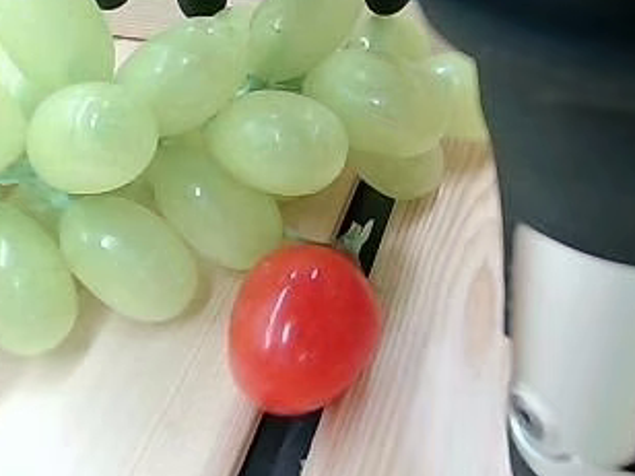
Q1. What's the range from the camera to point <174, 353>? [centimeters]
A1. Point <174, 353> sits about 14.7 cm away.

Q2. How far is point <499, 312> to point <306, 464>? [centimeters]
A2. Best guess: 5.5 cm.

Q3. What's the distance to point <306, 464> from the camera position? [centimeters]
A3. Depth: 12.8 cm.

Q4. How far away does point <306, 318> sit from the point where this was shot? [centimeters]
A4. It's about 12.5 cm away.

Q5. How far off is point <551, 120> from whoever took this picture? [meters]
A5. I'd say 0.055 m.

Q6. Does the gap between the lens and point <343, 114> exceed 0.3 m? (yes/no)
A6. No

